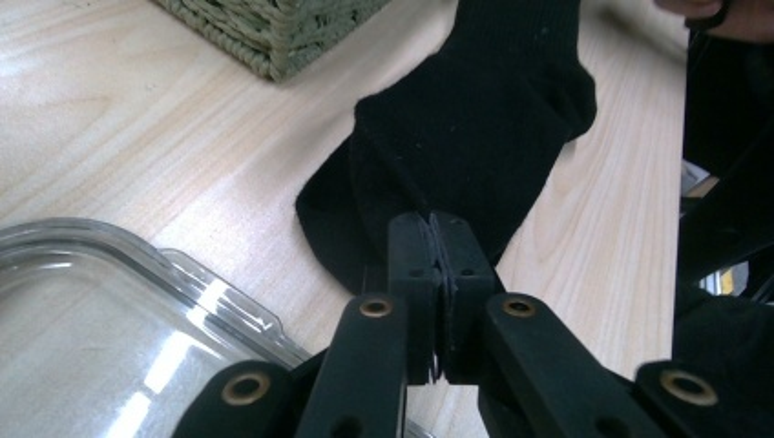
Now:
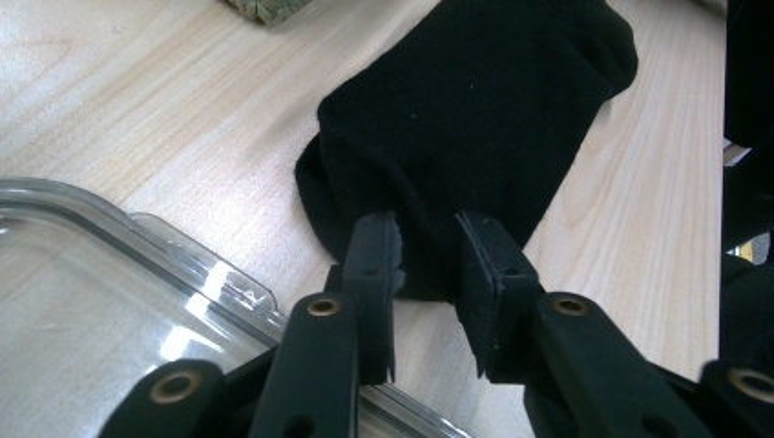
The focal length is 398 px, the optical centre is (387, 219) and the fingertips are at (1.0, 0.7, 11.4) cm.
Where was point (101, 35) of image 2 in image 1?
[135, 92]
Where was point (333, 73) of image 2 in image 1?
[333, 124]
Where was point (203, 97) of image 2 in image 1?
[221, 146]
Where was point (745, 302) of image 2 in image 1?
[703, 329]
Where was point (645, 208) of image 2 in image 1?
[607, 245]
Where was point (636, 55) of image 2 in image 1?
[595, 105]
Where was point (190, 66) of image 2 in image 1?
[210, 119]
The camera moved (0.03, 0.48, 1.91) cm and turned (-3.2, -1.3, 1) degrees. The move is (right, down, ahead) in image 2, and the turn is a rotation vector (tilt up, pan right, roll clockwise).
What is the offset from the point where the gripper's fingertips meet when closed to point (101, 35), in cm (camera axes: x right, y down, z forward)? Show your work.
In image 1: (135, 92)
Lens distortion: small
With the camera's turn undone = (135, 92) rotated by (3.2, 1.3, -1) degrees = (140, 73)
Shift in x = 140 - 101 = 39 px
Pixels from centre = 140 - 387 = -247 px
Depth = (focal length × move right - pixels from centre × move ahead) / shift = (398 × 0.03 - (-247) × 1.91) / 39 = (11.94 - (-471.77)) / 39 = 483.71 / 39 = 12.4 cm
Right of the camera = (x - centre x) × depth / focal length = (101 - 387) × 12.4 / 398 = -8.9 cm
Down from the camera = (y - centre y) × depth / focal length = (35 - 219) × 12.4 / 398 = -5.7 cm
From the fingertips = (right, down, depth) - fingertips = (-8.9, -5.7, 12.4) - (1.0, 0.7, 11.4) = (-9.9, -6.4, 1.0) cm
Between the fingers? no
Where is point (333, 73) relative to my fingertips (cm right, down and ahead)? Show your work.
In image 1: (333, 124)
Lens distortion: small
With the camera's turn undone = (333, 124) rotated by (3.2, 1.3, -1) degrees = (340, 101)
Shift in y = 101 - 73 = 28 px
Pixels from centre = 101 - 219 = -118 px
Depth = (focal length × move down - pixels from centre × move ahead) / shift = (398 × 0.48 - (-118) × 1.91) / 28 = (191.04 - (-225.38)) / 28 = 416.42 / 28 = 14.9 cm
Right of the camera = (x - centre x) × depth / focal length = (333 - 387) × 14.9 / 398 = -2.0 cm
Down from the camera = (y - centre y) × depth / focal length = (73 - 219) × 14.9 / 398 = -5.5 cm
From the fingertips = (right, down, depth) - fingertips = (-2.0, -5.5, 14.9) - (1.0, 0.7, 11.4) = (-3.0, -6.2, 3.5) cm
Between the fingers? no
